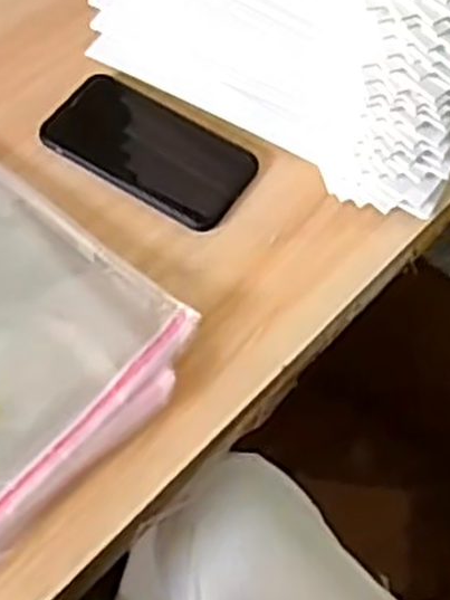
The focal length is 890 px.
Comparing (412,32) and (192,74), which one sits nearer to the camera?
(412,32)

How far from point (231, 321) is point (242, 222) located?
0.08 metres

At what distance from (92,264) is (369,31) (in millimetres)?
232

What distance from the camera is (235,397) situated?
0.57 m

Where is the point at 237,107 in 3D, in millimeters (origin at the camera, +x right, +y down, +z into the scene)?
(9, -142, 649)

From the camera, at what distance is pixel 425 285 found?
105.6cm

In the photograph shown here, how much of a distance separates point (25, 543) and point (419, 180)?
1.116 ft

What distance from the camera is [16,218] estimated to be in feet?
1.99

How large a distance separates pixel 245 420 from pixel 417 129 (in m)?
0.22

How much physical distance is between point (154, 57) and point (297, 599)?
39.5 cm

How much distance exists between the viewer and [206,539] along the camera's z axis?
2.018 feet

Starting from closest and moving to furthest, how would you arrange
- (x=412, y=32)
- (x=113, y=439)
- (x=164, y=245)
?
(x=412, y=32), (x=113, y=439), (x=164, y=245)

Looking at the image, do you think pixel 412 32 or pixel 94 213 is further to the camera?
pixel 94 213

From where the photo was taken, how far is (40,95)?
0.68 meters

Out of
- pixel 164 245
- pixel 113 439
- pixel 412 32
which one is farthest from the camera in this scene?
pixel 164 245

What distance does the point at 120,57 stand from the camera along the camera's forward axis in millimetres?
680

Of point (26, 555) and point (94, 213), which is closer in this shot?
point (26, 555)

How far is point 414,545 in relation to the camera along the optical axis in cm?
135.6

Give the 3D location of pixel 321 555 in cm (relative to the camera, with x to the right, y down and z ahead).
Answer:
(6.4, 16.8, 60.1)

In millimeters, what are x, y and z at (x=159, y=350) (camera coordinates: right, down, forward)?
(-40, 30, 557)

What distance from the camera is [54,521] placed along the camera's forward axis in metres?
0.53

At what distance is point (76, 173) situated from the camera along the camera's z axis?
0.63m

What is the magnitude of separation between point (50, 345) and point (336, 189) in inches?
8.97
